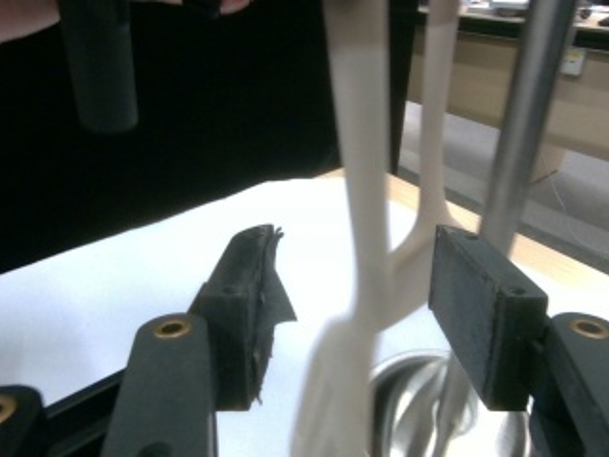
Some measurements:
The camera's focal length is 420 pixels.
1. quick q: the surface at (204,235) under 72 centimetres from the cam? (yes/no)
yes
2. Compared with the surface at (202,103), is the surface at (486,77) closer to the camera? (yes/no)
no
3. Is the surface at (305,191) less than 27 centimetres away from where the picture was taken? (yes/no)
no
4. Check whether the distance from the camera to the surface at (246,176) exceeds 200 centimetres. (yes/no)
no
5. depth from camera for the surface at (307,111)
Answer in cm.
104.8 centimetres
